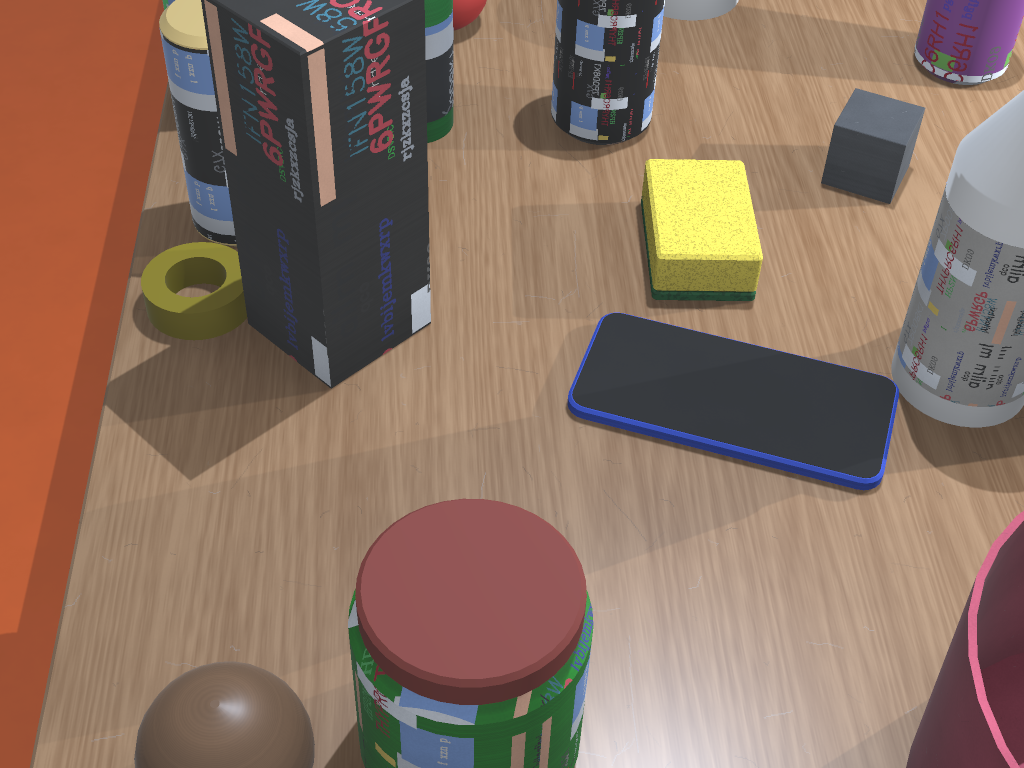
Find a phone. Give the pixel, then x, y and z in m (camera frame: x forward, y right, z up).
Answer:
(737,400), at (0.708, 0.112, -0.008)

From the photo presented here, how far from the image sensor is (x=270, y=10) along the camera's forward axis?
0.599 metres

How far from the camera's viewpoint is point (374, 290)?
2.296 feet

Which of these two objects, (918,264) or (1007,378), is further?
(918,264)

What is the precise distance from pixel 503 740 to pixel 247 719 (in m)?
0.093

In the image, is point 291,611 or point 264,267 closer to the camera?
point 291,611

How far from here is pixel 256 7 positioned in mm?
601

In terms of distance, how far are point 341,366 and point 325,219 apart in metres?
0.096

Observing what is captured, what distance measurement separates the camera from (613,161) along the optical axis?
0.857 metres

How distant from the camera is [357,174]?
644mm

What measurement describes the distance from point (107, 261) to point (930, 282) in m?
1.296

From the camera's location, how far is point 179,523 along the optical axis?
0.655 m

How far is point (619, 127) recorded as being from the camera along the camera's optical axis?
2.800 ft

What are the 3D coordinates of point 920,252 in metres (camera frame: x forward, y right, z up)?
(0.805, 0.232, 0.075)

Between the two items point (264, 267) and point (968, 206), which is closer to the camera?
point (968, 206)

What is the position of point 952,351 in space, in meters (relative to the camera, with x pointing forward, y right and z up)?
(0.683, 0.212, 0.016)

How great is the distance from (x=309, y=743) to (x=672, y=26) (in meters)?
0.603

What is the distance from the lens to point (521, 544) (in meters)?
0.519
